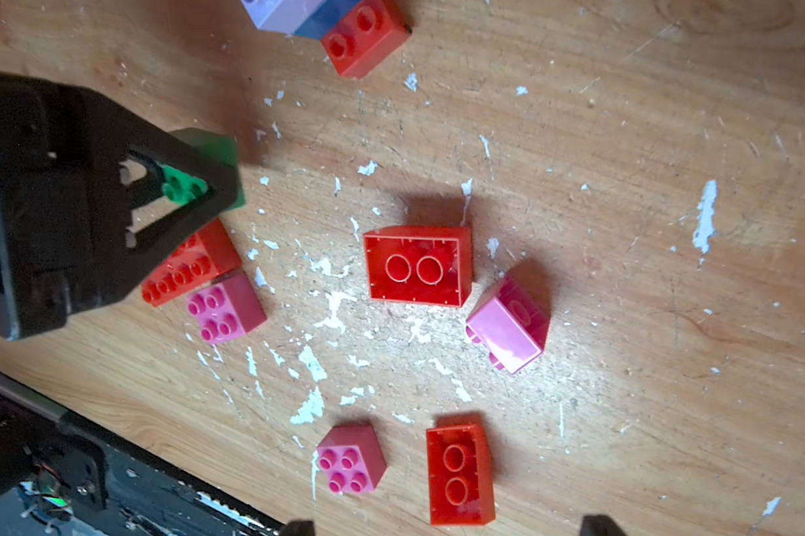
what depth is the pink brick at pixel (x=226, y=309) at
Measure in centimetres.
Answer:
25.9 cm
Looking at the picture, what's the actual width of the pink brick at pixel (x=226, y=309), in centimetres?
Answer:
3.8 cm
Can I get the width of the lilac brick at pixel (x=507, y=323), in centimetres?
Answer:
3.3 cm
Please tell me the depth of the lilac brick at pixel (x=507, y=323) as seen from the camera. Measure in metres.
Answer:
0.192 m
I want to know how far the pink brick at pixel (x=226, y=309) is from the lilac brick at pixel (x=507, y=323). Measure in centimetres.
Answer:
17.0 cm
